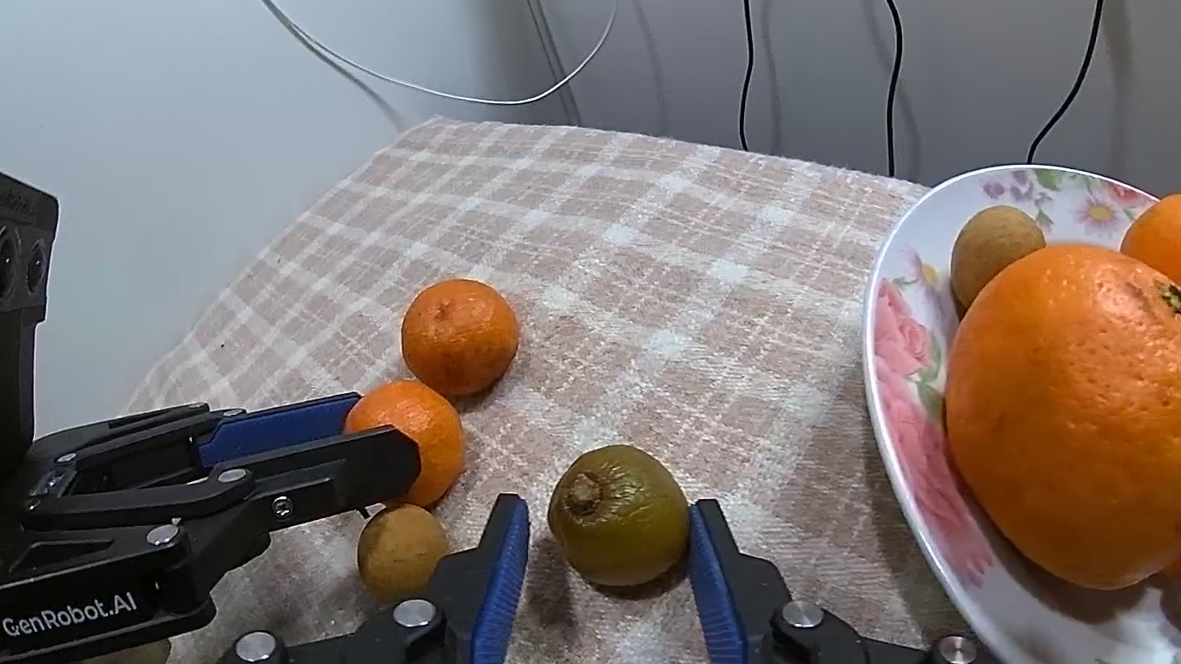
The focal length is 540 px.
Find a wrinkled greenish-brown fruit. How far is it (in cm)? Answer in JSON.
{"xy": [618, 523], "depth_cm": 10.7}
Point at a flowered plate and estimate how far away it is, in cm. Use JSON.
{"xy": [900, 314], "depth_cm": 11.5}
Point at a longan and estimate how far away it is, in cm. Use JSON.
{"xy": [994, 251], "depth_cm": 10.4}
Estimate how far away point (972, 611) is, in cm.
6.7
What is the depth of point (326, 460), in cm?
11.4
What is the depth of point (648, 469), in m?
0.12
